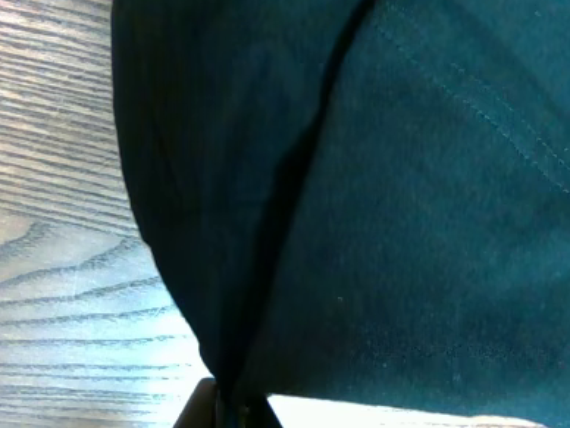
**Report the depth value at point column 37, row 155. (in millimeters) Number only.**
147

**distance from camera to point column 557, row 405 in millimeters? Number only.**
199

**Estimate the distance from the camera to point column 77, row 219. (in millimeters) Number only.**
156

**how far past point column 235, row 33 is point column 46, row 300, depth-wise
(in millimeters) Number only.**
29

**camera to point column 325, row 28 distance pls
(in millimeters) Number only.**
142

